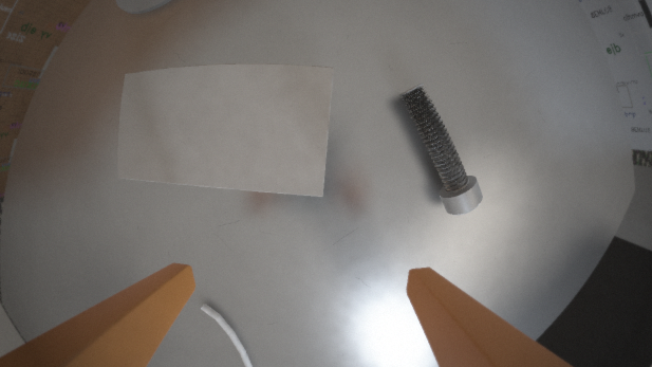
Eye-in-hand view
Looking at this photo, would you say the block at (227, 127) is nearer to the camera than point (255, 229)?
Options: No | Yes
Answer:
Yes
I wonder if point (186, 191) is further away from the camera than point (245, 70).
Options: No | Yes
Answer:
Yes
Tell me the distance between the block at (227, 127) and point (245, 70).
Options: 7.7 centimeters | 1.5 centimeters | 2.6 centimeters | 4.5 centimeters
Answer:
2.6 centimeters
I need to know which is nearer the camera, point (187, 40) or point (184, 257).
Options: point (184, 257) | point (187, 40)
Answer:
point (187, 40)
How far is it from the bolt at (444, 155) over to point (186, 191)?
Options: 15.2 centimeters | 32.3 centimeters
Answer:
15.2 centimeters
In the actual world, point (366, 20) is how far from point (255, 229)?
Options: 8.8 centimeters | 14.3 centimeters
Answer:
14.3 centimeters
